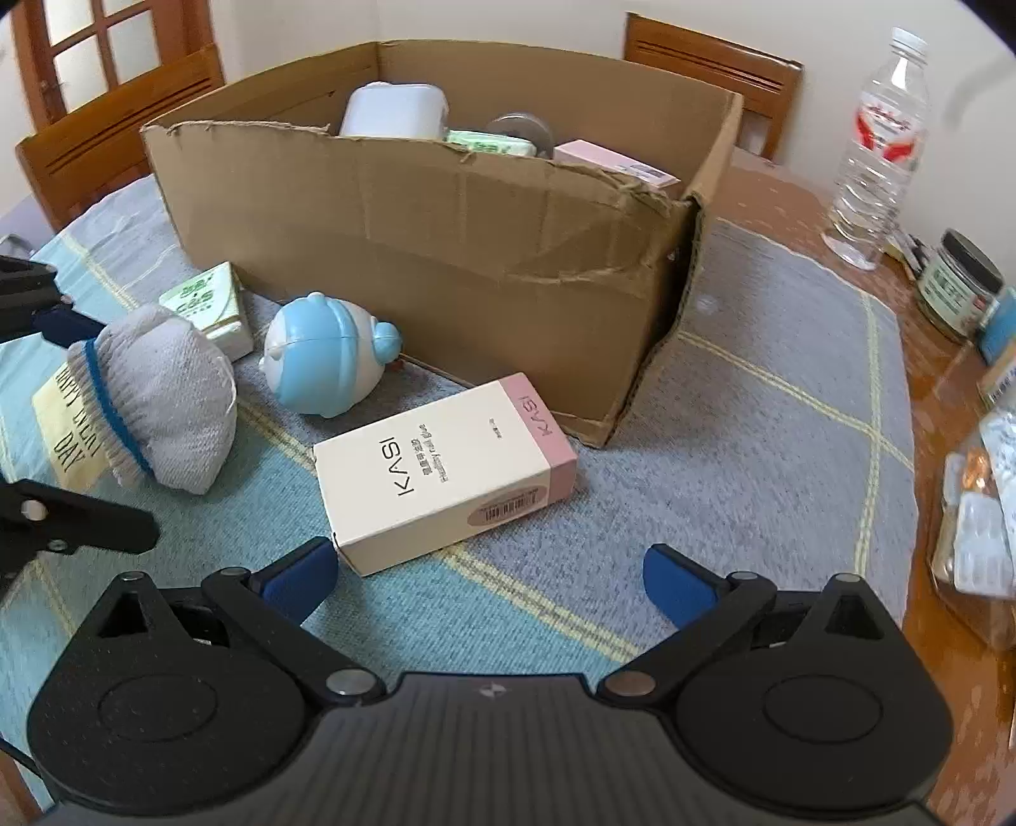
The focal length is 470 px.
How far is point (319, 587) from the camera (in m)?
0.115
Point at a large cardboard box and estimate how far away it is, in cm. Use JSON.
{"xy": [431, 255], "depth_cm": 13.7}
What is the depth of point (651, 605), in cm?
13.8
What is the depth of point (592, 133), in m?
0.265
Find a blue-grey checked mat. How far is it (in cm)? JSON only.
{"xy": [762, 413], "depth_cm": 18.5}
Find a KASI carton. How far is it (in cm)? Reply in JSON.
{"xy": [444, 463], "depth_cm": 14.0}
